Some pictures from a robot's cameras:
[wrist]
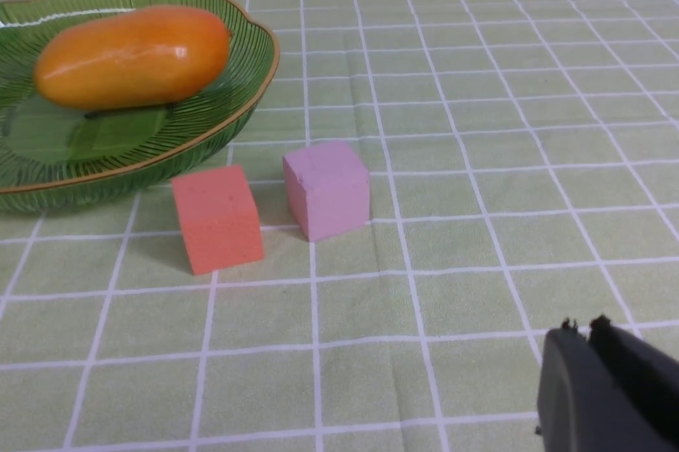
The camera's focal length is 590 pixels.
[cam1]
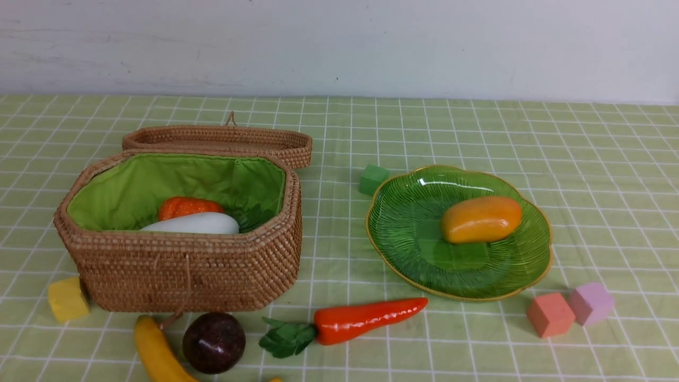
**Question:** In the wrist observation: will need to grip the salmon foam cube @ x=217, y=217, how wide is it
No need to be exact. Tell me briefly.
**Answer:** About 0.04 metres, judging by the image.

